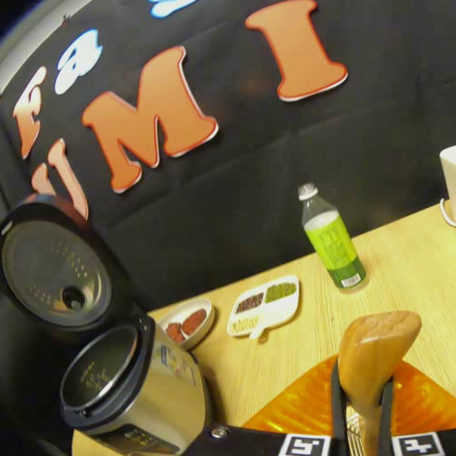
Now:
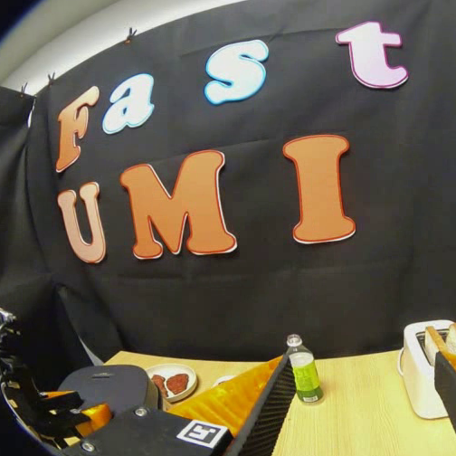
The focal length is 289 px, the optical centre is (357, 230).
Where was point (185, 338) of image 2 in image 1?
[194, 266]
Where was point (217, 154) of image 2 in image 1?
[176, 49]
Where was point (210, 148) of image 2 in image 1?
[167, 49]
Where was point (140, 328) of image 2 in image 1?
[147, 277]
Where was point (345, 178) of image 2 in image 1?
[321, 30]
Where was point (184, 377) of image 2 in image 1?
[200, 314]
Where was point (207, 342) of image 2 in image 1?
[219, 261]
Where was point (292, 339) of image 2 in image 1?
[303, 189]
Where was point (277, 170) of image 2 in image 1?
[244, 41]
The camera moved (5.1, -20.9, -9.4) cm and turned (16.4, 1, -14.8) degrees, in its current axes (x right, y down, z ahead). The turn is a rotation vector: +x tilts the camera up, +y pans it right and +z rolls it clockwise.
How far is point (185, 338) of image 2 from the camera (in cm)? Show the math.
In image 1: (194, 266)
Lens distortion: too large to triangulate
Depth by eye ~ 74.3 cm
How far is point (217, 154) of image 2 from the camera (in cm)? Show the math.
In image 1: (176, 49)
Lens distortion: too large to triangulate
Depth by eye ~ 67.5 cm
